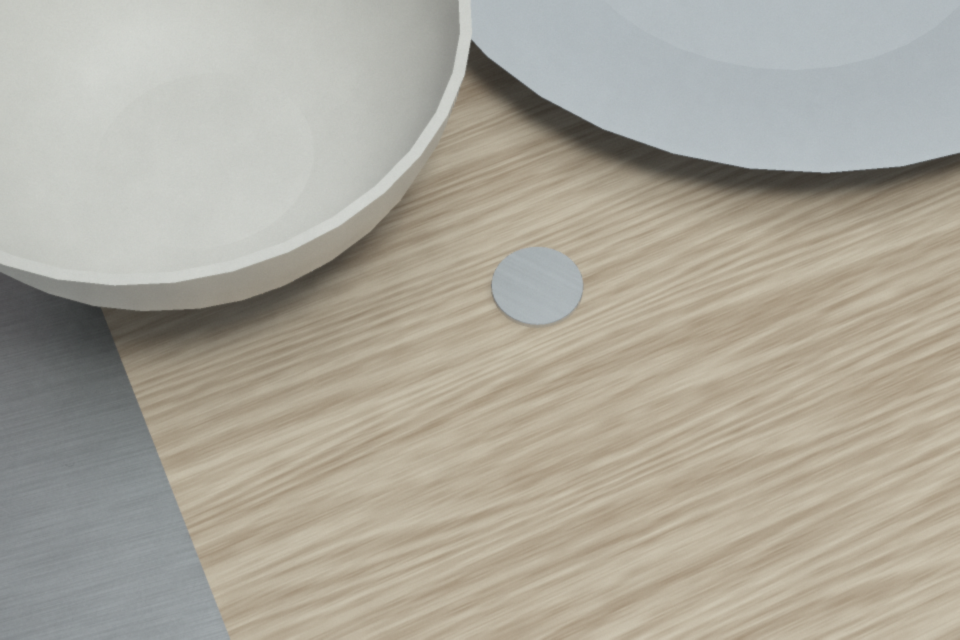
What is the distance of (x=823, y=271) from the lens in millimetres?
416

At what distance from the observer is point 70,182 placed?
0.430 m

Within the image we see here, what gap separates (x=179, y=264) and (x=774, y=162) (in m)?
0.164

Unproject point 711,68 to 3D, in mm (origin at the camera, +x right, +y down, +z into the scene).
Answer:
(68, -74, 446)

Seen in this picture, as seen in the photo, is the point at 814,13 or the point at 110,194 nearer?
the point at 110,194

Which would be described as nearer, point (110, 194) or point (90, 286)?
point (90, 286)

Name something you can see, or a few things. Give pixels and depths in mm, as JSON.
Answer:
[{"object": "coin", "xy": [537, 287], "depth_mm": 413}]

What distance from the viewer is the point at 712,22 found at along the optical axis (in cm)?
45.7

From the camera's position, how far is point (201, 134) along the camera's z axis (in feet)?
1.441

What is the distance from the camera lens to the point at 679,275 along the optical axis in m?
0.416

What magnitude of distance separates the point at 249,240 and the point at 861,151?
0.169 metres

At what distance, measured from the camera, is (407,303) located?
413 mm

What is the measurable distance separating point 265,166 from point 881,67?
0.182m

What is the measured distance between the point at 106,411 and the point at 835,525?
0.622 ft

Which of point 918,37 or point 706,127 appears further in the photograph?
point 918,37

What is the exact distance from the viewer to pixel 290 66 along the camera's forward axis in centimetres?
44.9

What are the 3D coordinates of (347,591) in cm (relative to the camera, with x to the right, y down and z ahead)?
(-3.2, 6.6, 37.1)

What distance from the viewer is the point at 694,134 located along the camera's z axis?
41.7 cm
